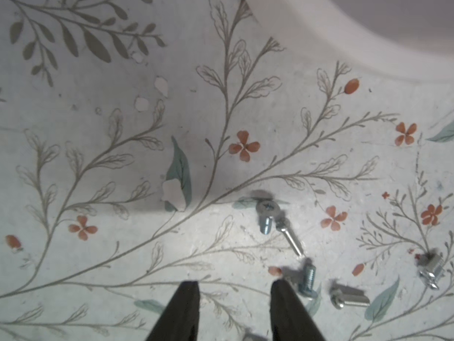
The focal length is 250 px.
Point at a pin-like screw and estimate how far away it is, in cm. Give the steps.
Location: (432, 269)
Edges: (427, 285), (436, 253)
Size in the image = sqrt((436 - 427)^2 + (285 - 253)^2) = 33 px
Physical size: about 1.9 cm
Depth = focal length * physical size / size in the image = 250 * 1.9 / 33 = 14.4 cm
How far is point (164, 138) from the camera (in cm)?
11.6
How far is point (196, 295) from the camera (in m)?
0.104
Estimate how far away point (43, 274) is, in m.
0.127
